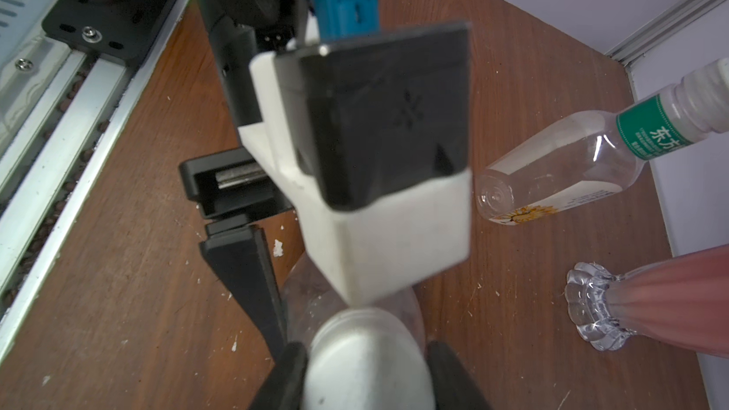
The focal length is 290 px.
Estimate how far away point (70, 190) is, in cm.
21.8
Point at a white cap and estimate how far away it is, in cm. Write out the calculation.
Location: (368, 392)
Edge pixels: (304, 379), (431, 379)
Size in pixels = 431 − 304 = 127 px
Actual size ≈ 3.5 cm
Distance from the camera = focal length × actual size / size in pixels = 290 × 3.5 / 127 = 8.0 cm
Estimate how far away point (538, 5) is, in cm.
54.4
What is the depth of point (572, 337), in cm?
34.6
